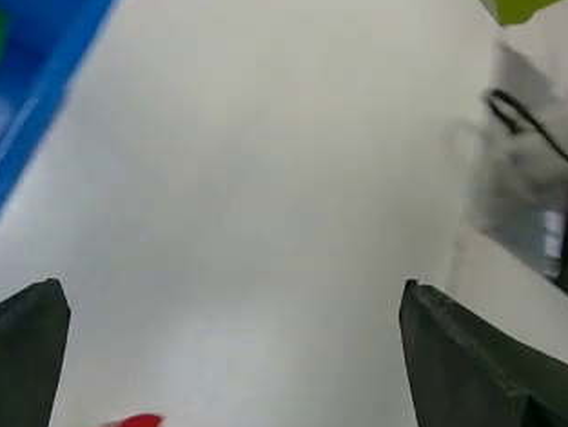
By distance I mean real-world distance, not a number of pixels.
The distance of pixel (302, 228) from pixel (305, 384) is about 96mm.
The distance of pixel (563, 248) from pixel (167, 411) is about 375mm.
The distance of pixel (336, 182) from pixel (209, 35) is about 126mm.
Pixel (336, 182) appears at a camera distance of 474mm.
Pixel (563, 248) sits 587mm from the camera.
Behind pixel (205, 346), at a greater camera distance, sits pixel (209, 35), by 74mm.
